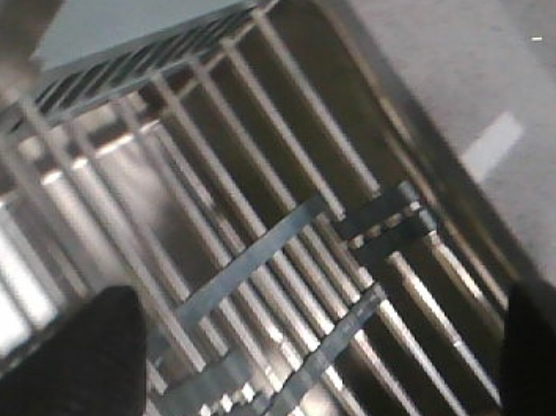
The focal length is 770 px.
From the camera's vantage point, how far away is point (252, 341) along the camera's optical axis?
16.63 inches

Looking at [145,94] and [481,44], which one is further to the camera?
[481,44]

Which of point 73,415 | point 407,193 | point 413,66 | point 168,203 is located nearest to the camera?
point 73,415

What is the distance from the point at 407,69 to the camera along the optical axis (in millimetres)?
521

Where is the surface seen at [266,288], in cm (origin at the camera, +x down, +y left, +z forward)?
(4.6, 0.6, 45.6)

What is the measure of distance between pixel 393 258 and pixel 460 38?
202mm

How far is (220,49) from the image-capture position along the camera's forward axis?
0.487 m

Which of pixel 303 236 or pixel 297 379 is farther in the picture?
pixel 303 236

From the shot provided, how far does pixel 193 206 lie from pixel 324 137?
103mm

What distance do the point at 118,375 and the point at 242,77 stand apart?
397mm

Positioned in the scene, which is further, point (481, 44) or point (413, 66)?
point (481, 44)

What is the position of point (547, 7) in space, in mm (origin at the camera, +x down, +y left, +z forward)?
(-194, -261, 724)

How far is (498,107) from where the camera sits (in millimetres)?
582

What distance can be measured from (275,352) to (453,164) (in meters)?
0.177

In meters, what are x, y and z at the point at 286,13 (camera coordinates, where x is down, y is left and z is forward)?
(-0.132, -0.006, 0.517)

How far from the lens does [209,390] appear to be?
0.361 m

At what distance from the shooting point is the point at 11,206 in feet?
1.208

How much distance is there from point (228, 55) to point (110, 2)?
0.419 feet

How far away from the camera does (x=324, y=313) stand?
0.482 meters

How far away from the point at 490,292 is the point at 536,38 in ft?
0.929

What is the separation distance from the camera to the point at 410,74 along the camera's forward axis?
52.2cm

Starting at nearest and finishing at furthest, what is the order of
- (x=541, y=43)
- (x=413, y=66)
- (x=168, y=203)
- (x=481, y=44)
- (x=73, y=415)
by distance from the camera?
(x=73, y=415) → (x=168, y=203) → (x=413, y=66) → (x=481, y=44) → (x=541, y=43)

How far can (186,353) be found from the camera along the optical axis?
0.365 meters
